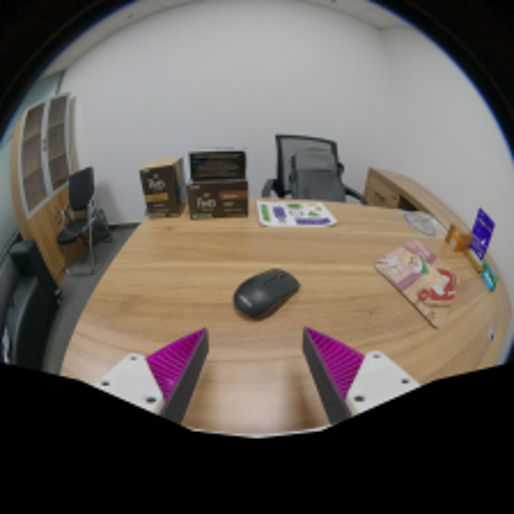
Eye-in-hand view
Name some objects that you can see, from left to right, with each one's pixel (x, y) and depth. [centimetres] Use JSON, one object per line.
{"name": "black computer mouse", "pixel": [262, 294], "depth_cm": 27.1}
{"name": "white printed paper", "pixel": [271, 214], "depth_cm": 51.3}
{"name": "black chair", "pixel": [308, 166], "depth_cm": 106.2}
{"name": "wooden cabinet", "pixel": [388, 189], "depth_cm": 101.5}

